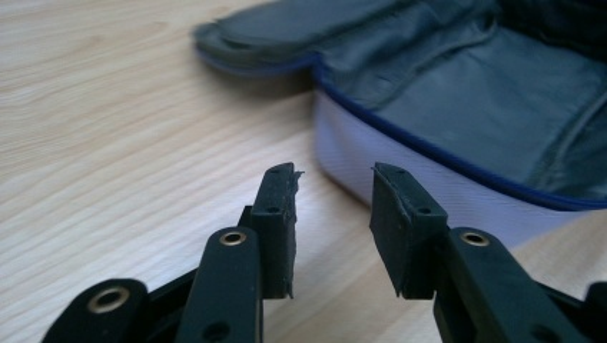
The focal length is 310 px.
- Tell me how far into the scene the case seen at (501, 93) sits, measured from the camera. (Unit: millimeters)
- 203 mm
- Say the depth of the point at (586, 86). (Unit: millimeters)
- 214 mm
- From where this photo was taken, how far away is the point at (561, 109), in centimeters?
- 19.9 cm
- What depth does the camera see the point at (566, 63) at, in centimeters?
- 22.5 cm
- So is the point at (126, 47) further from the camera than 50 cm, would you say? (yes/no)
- No
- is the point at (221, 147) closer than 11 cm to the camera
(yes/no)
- No
